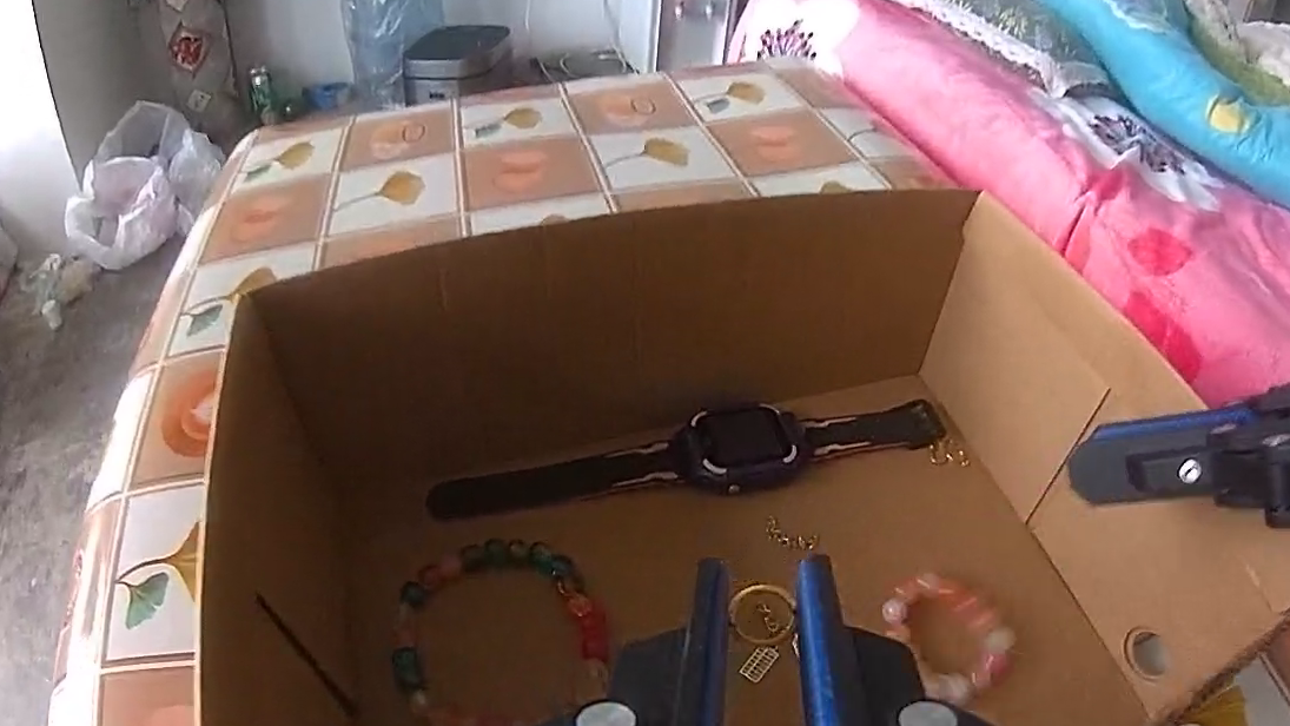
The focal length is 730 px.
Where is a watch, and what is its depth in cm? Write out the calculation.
Position in the image: (734, 449)
Edge pixels: (430, 491), (942, 421)
Apparent size = √((942 - 430)² + (491 - 421)²) = 517 px
Actual size ≈ 23.8 cm
Depth = focal length × actual size / apparent size = 730 × 23.8 / 517 = 33.6 cm
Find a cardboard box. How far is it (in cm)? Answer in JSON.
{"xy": [381, 380], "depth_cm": 25.1}
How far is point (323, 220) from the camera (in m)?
0.423
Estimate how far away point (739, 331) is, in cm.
30.8
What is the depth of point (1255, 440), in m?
0.134
